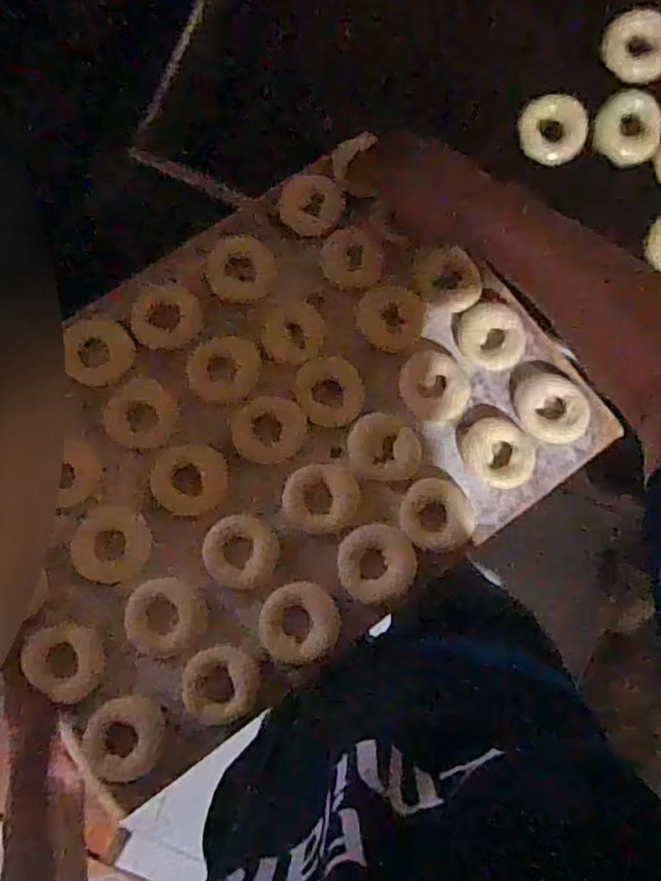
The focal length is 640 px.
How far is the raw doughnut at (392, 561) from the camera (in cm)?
59.8
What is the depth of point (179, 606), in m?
0.581
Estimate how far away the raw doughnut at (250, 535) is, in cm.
59.2
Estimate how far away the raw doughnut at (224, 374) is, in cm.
62.9
